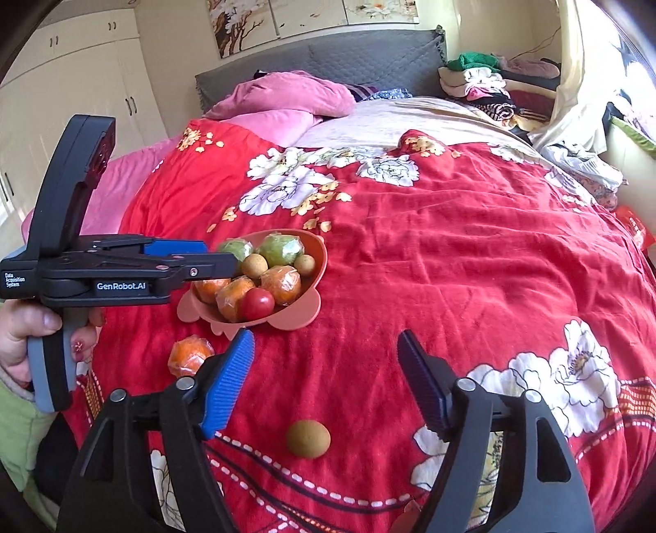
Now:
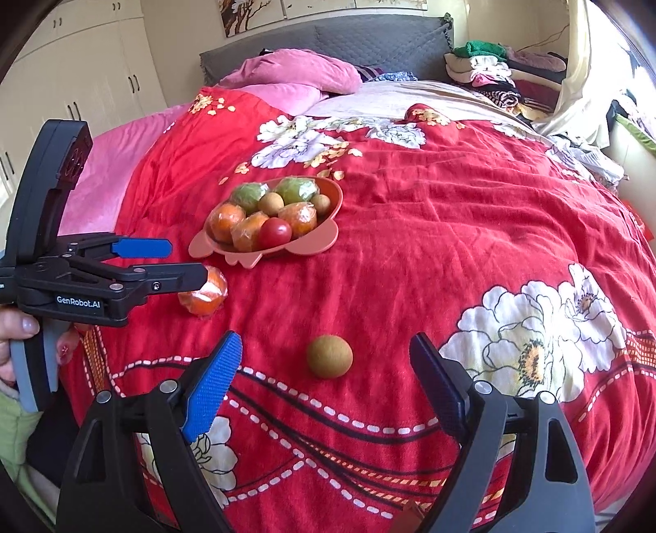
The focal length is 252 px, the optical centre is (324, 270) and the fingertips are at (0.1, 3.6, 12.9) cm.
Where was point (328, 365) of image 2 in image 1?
[307, 448]
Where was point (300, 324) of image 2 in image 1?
[282, 403]
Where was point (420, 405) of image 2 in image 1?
[392, 483]
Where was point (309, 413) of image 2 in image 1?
[291, 486]
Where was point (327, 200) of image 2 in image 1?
[311, 262]
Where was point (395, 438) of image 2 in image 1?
[368, 510]
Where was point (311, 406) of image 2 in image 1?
[293, 479]
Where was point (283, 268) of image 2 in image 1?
[266, 341]
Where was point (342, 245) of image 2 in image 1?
[325, 318]
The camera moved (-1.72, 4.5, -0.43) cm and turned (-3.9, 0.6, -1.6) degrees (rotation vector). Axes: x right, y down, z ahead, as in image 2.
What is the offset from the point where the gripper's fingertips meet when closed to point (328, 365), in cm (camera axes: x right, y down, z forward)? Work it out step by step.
Match in image 1: (307, 448)
Lens distortion: too large to triangulate
Depth ≈ 13.3 cm
Right of the camera ≈ 0.2 cm
Down from the camera ≈ 5.3 cm
Offset = (right, down, depth) − fingertips = (0.2, 5.3, 13.3) − (0.1, 3.6, 12.9) = (0.1, 1.7, 0.4) cm
Is that point where the fingertips would close? maybe
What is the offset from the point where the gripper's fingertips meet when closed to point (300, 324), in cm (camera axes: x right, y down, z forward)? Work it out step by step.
Match in image 1: (282, 403)
Lens distortion: too large to triangulate
Depth ≈ 16.9 cm
Right of the camera = (x − centre x) × depth ÷ focal length = (300 − 324) × 16.9 ÷ 252 = -1.6 cm
Down from the camera = (y − centre y) × depth ÷ focal length = (324 − 270) × 16.9 ÷ 252 = 3.6 cm
Offset = (right, down, depth) − fingertips = (-1.6, 3.6, 16.9) − (0.1, 3.6, 12.9) = (-1.7, 0.0, 4.0) cm
Is that point where the fingertips would close? no
